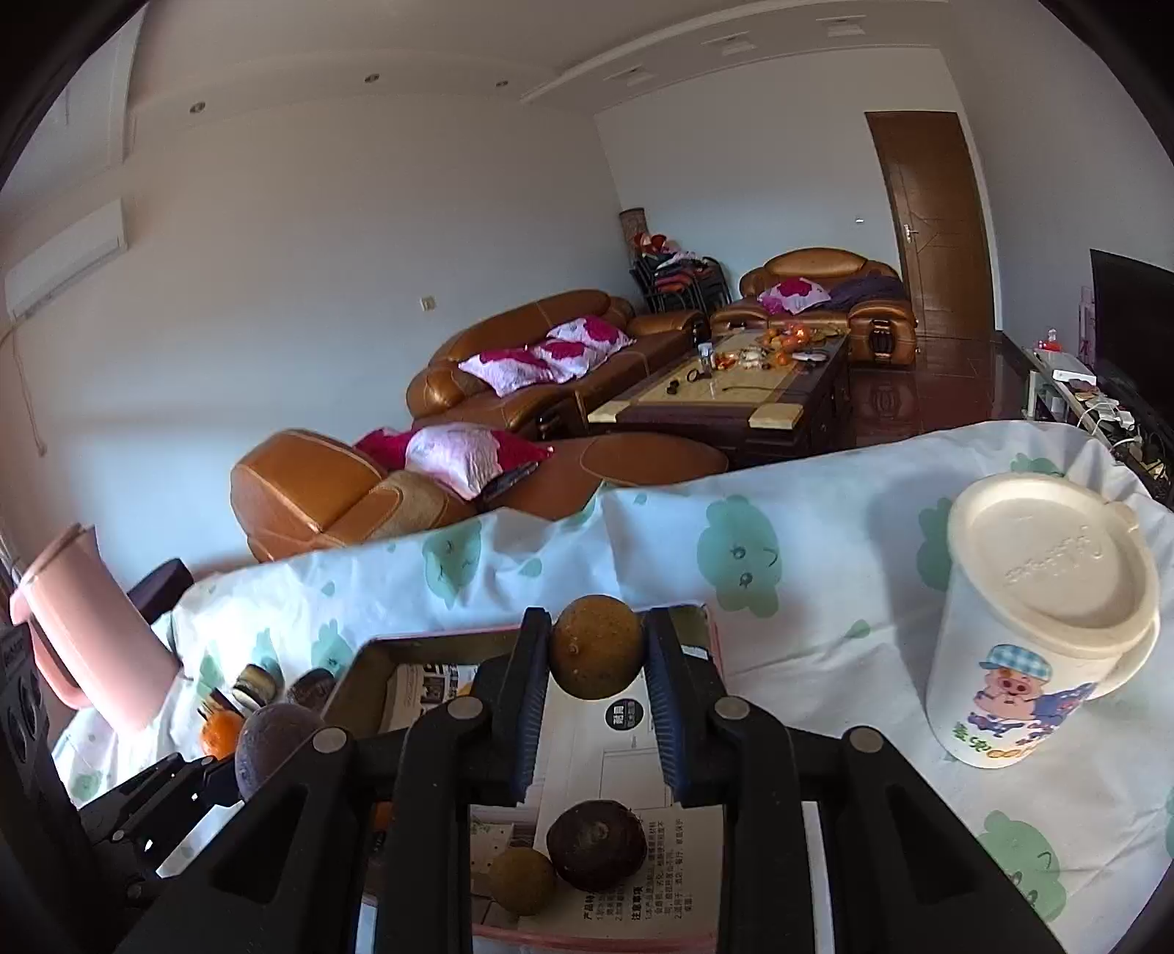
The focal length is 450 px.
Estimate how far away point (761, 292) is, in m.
3.306
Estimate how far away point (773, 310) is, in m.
2.943
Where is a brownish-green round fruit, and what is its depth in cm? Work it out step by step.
Pixel: (596, 643)
Endpoints: (549, 647), (643, 647)
Size in pixels = 643 − 549 = 94 px
Actual size ≈ 2.3 cm
Depth = focal length × actual size ÷ size in pixels = 450 × 2.3 ÷ 94 = 11.0 cm
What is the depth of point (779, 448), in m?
1.271
